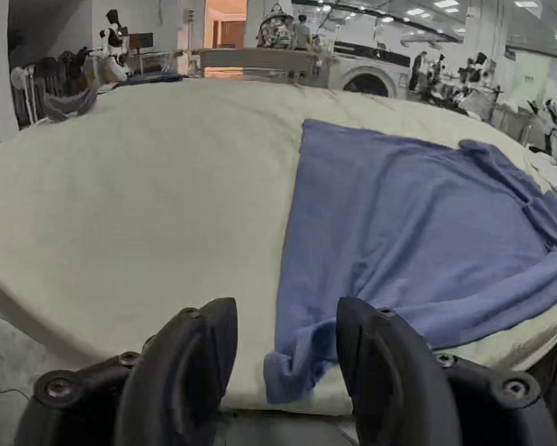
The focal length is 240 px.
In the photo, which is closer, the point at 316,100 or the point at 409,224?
the point at 409,224

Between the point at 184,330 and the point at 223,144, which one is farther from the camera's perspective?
the point at 223,144

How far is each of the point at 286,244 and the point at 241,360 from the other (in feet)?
0.34

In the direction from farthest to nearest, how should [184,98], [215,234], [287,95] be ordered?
[287,95], [184,98], [215,234]

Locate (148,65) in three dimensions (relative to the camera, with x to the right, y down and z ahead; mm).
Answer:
(-2915, -3352, 3925)

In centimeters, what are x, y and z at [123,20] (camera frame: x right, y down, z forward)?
(-338.6, -415.5, 304.7)

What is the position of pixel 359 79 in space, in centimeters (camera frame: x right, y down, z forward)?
(55.6, -97.5, 136.5)

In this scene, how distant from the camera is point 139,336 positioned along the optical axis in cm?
13.4

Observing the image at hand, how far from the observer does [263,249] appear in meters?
0.20

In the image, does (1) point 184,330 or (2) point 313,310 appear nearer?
(1) point 184,330

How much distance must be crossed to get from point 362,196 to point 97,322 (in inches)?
11.24

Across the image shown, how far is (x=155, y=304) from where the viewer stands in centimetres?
15.5

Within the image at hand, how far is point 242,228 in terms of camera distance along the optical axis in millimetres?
218

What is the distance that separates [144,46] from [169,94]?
17.419ft

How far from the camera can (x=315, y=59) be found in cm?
117.1

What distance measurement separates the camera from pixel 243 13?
4370 millimetres

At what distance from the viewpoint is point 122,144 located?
33.2cm

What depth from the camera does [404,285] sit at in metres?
0.18

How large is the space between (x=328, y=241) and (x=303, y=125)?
0.32m

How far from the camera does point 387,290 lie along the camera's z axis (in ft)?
0.57

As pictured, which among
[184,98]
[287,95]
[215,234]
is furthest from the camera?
[287,95]

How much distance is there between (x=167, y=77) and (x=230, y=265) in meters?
1.00

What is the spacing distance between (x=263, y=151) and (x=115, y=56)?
3891 mm
